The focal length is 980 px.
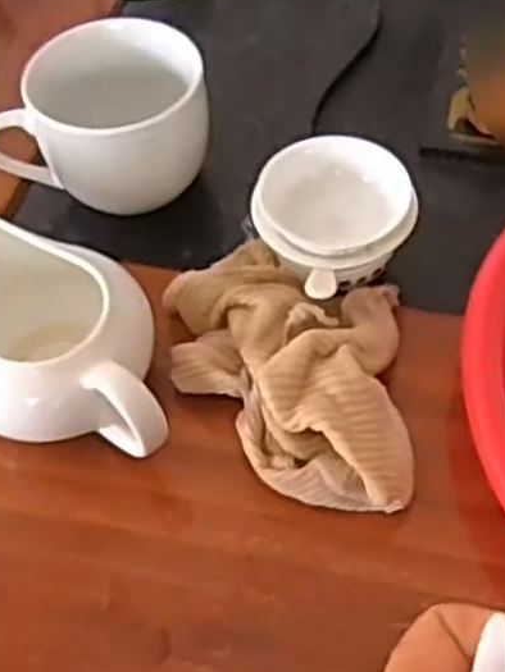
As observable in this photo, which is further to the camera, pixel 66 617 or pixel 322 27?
pixel 322 27

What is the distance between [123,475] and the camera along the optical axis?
379mm

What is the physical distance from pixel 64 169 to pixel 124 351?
4.23 inches

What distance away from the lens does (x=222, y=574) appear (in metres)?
0.355

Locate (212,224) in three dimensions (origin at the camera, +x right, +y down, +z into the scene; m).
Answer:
(-0.019, -0.052, 0.452)

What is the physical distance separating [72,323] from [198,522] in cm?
9.9

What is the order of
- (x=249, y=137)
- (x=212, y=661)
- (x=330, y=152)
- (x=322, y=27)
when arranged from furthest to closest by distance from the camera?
(x=322, y=27) > (x=249, y=137) > (x=330, y=152) > (x=212, y=661)

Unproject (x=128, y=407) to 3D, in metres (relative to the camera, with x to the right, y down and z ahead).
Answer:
(-0.042, 0.024, 0.340)

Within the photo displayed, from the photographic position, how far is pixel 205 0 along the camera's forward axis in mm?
560

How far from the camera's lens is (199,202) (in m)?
0.457

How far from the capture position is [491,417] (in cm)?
35.4

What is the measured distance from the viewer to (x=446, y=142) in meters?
0.479

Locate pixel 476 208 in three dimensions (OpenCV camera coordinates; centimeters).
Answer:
(10.8, -6.2, 46.3)

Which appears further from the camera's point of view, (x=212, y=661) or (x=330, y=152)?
(x=330, y=152)

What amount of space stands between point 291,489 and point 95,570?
0.254 ft

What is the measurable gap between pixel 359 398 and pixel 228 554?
0.243 feet

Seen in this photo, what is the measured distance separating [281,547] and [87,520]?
74mm

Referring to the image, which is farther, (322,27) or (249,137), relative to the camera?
(322,27)

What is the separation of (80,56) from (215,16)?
15.3 cm

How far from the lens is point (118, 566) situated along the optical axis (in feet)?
1.192

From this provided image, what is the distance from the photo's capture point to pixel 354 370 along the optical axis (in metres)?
0.353

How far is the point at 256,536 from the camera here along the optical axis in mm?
361

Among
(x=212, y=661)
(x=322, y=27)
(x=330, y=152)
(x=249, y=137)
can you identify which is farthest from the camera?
(x=322, y=27)
